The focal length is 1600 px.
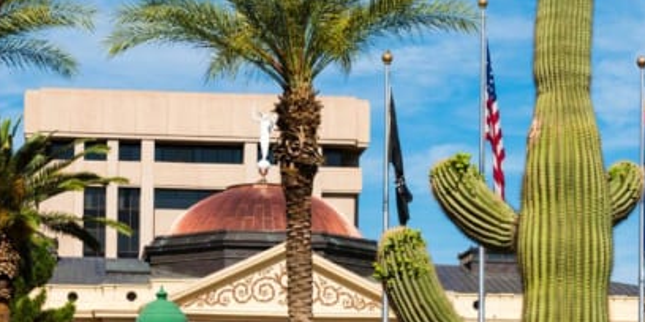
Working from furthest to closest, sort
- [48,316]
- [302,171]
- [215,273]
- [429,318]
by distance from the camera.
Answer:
[215,273] → [48,316] → [302,171] → [429,318]

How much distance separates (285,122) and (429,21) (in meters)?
3.78

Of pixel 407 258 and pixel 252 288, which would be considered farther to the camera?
pixel 252 288

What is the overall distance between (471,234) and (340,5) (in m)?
14.4

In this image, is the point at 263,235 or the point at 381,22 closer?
the point at 381,22

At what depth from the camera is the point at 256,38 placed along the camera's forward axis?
3046 centimetres

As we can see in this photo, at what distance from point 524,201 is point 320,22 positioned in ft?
48.0

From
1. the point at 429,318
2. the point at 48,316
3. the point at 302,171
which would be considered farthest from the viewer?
the point at 48,316

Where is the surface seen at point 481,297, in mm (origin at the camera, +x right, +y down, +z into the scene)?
(3747, 3224, 37695)

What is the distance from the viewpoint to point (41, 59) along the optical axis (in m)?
30.5

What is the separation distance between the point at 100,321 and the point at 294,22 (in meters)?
43.8

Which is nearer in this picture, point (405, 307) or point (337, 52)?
point (405, 307)

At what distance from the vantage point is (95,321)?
71.6m

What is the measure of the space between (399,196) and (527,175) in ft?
73.1

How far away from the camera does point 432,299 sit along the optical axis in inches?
620

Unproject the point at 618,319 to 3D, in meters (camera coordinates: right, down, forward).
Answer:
(14.05, 7.53, 75.78)

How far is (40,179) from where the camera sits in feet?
120

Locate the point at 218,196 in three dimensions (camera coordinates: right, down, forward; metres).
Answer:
(-5.10, 1.75, 78.65)

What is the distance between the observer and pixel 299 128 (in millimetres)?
29479

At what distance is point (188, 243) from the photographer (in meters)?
76.0

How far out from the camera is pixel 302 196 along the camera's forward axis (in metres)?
29.5

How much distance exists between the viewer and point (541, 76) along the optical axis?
53.3 feet

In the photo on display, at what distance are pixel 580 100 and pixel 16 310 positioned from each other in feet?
109
